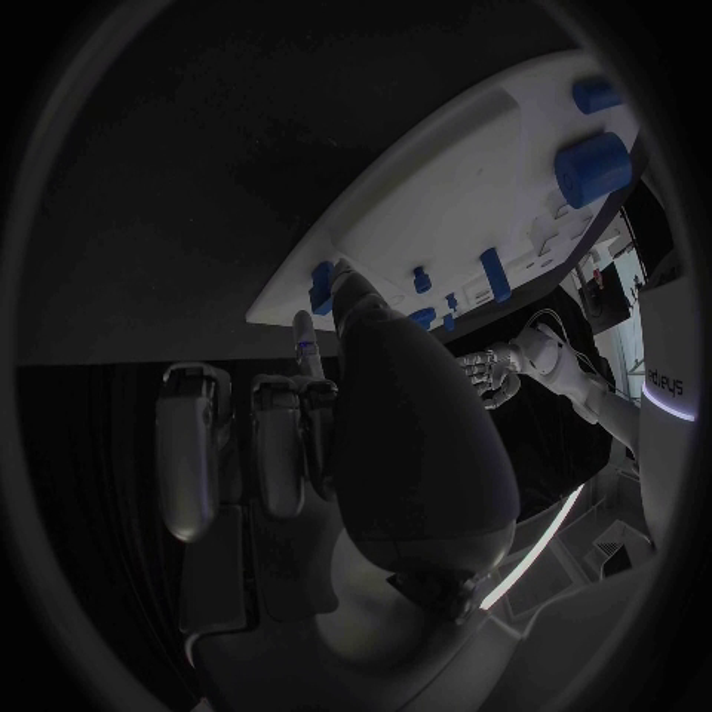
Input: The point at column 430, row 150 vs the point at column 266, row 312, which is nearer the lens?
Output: the point at column 430, row 150
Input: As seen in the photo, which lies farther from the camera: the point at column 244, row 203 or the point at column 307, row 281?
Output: the point at column 307, row 281
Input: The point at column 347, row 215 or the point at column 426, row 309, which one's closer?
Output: the point at column 347, row 215
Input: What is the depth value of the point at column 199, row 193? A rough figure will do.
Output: 7 cm
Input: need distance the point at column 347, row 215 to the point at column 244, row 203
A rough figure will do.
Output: 6 cm
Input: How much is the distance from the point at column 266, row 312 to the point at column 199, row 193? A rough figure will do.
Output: 11 cm
